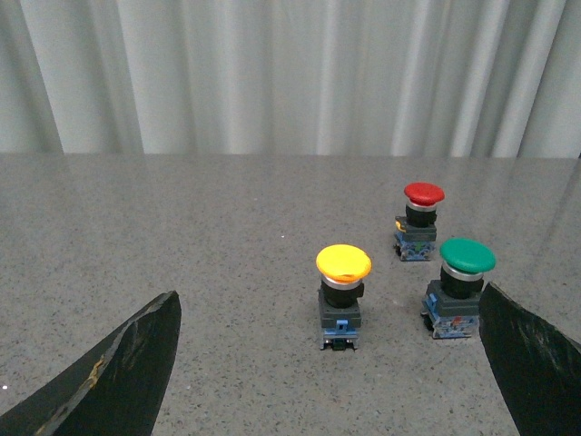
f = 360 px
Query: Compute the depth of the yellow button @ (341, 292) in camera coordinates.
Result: about 25.4 cm
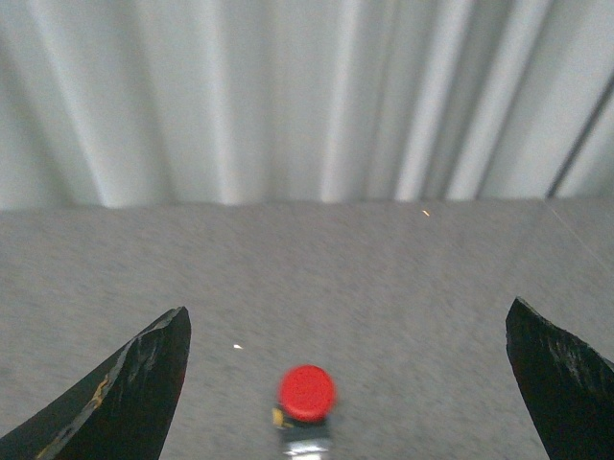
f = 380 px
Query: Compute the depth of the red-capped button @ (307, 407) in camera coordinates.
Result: about 24.6 cm
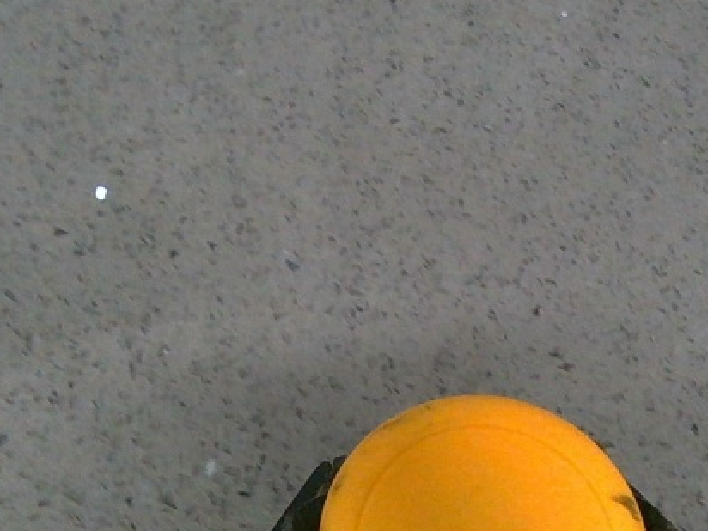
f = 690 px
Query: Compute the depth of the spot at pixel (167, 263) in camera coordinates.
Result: about 19.0 cm
